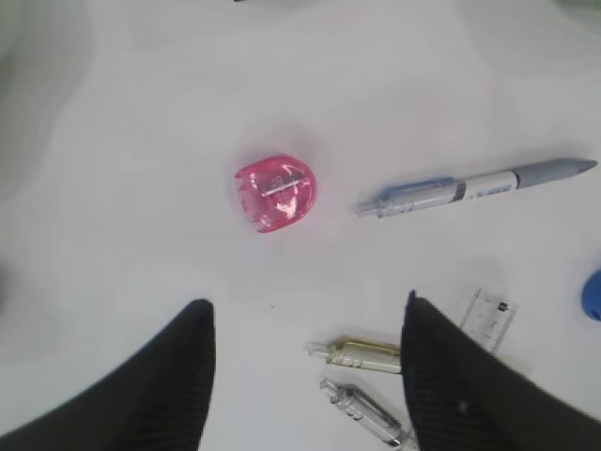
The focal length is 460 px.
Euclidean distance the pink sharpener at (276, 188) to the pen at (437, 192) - 9.1 centimeters
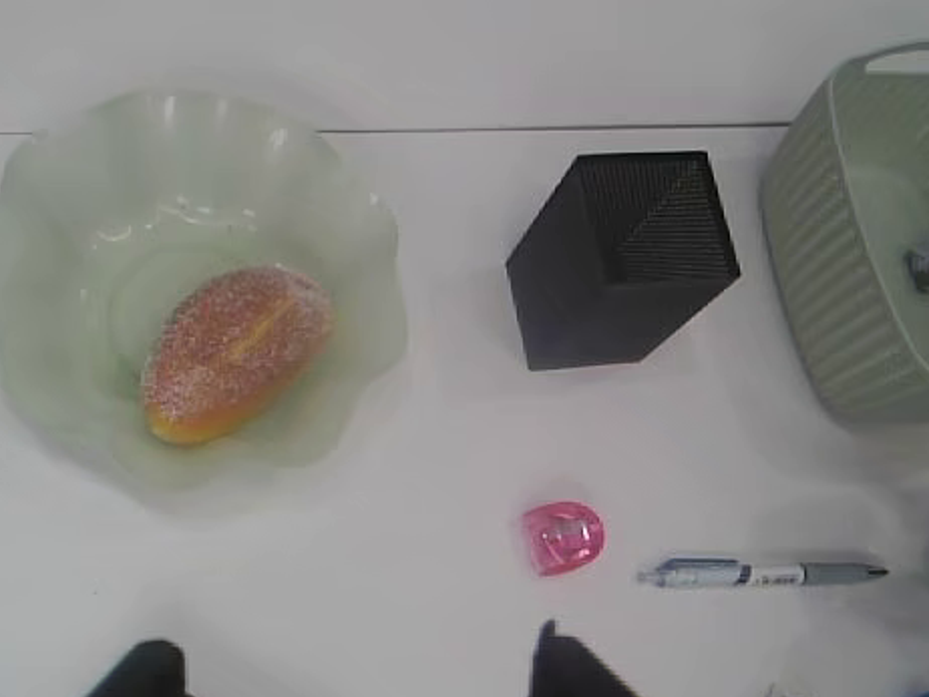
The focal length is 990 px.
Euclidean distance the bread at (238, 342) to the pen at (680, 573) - 26.8 centimeters
